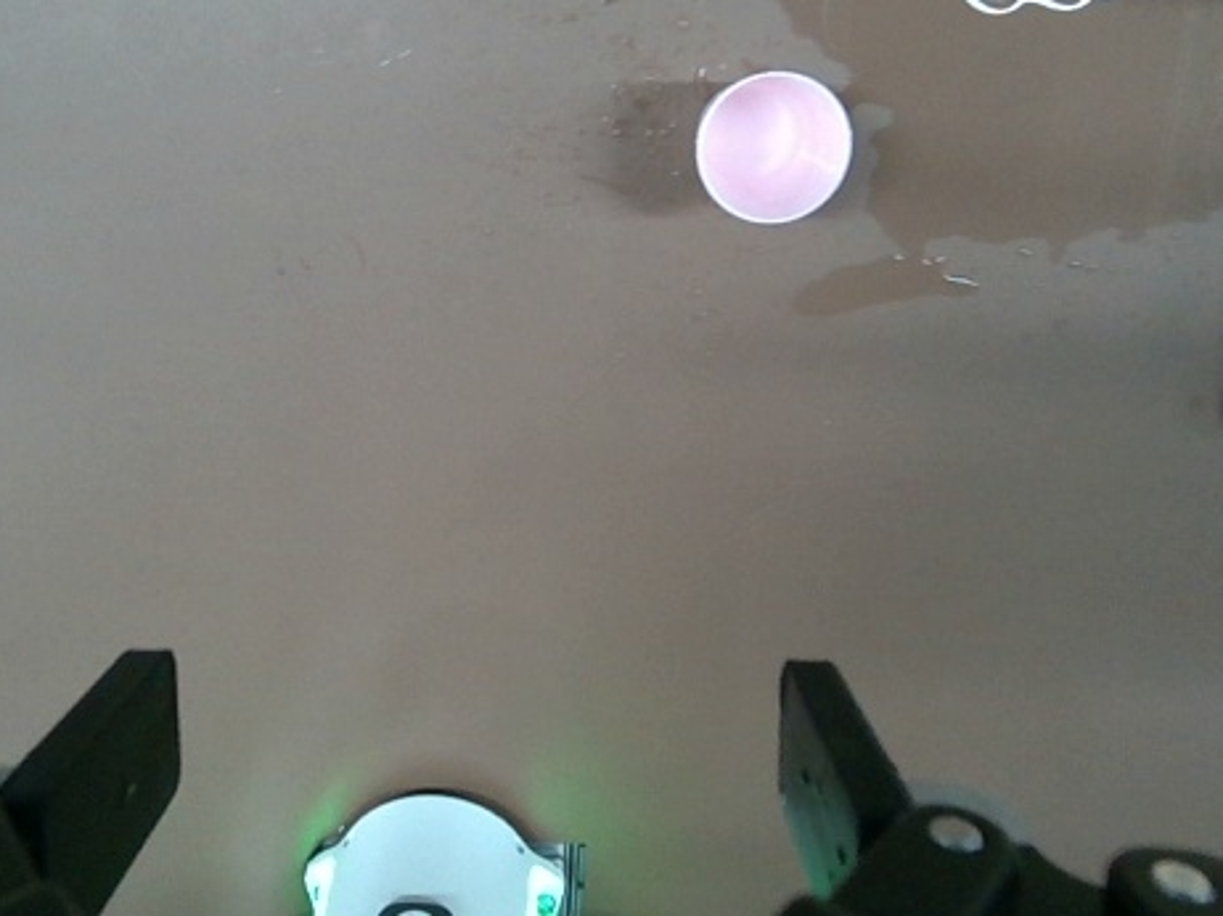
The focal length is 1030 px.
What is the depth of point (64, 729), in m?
0.124
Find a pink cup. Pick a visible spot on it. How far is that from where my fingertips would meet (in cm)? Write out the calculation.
Where the fingertips would meet: pixel (481, 717), depth ≈ 16.4 cm
Pink cup: pixel (776, 144), depth ≈ 55.3 cm
Forward = object depth − fingertip depth = 55.3 − 16.4 = 38.9 cm
Right of the fingertips ≈ 13.5 cm
Down from the fingertips ≈ -16.2 cm
Straight-line distance = √(forward² + right² + down²) = √(38.9² + 13.5² + (-16.2)²) = 44.2 cm
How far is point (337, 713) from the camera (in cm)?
72.3
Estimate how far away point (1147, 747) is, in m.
0.716
